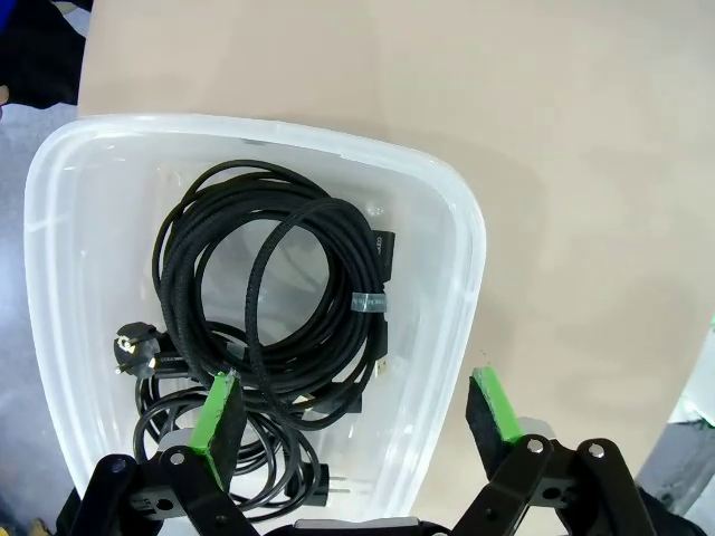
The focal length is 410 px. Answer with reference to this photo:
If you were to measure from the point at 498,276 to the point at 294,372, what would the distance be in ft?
0.52

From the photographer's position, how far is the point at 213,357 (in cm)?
22.9

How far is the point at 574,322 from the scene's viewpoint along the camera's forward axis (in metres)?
0.30

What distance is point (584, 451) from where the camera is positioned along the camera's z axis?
8.6cm

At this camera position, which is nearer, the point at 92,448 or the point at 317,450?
the point at 92,448

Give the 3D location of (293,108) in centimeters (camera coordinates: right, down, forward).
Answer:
(-4.0, -10.7, 24.3)

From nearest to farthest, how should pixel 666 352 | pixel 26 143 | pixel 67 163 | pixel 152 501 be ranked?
pixel 152 501 < pixel 67 163 < pixel 666 352 < pixel 26 143

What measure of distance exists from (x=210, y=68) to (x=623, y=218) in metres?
0.32

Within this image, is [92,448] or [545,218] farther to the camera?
[545,218]

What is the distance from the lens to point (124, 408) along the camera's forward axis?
258mm

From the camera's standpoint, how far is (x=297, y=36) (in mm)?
228

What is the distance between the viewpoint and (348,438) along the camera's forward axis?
1.066 ft

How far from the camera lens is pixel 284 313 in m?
0.28

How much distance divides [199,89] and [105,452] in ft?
0.85

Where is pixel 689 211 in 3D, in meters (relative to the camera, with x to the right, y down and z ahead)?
(0.294, -0.057, 0.266)

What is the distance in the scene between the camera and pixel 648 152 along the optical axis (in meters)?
0.25

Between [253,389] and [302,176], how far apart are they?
0.430ft
